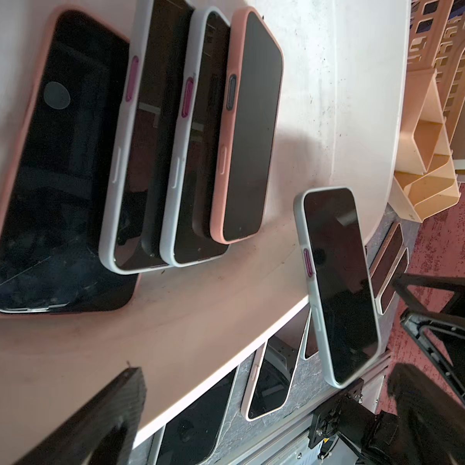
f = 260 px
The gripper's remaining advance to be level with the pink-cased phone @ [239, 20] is 145mm.
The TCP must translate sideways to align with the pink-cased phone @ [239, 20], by 19mm to the left.
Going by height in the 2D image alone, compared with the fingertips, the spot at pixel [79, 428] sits lower.
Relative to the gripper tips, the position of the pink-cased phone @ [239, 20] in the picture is higher.
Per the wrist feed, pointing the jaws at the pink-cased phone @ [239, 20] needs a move up.
